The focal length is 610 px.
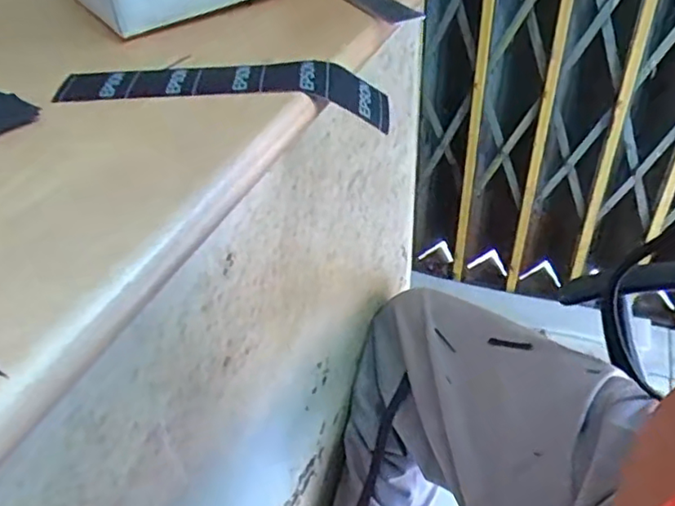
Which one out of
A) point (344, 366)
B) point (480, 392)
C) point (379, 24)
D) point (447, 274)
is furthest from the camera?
point (447, 274)

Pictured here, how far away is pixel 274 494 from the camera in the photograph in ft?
1.874

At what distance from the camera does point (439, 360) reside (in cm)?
58.1

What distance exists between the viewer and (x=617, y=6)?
34.04 inches

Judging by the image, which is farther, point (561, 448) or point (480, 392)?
point (480, 392)

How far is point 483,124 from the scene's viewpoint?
1.054 meters

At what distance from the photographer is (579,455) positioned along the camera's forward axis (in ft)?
1.425

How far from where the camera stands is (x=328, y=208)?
493 millimetres

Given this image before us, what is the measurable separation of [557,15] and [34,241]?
2.828ft

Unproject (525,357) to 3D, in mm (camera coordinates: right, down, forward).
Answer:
(163, 91, 530)

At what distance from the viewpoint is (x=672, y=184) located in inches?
39.76

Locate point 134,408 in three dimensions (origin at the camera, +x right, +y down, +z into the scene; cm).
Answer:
(-10.2, 7.8, 30.8)

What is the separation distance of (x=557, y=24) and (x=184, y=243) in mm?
828

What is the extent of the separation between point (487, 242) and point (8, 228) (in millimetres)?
1190

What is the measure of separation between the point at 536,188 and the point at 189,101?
87.6cm

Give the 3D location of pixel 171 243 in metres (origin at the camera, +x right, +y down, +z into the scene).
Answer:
(-0.072, -0.004, 0.266)

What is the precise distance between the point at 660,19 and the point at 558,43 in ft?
0.452

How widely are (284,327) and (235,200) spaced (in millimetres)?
192

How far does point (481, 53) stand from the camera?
0.957m

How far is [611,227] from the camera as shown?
1164 mm

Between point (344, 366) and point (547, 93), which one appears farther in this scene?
point (547, 93)

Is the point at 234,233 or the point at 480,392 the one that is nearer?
the point at 234,233

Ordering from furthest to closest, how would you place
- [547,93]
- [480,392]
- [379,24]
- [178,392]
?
[547,93] → [480,392] → [379,24] → [178,392]
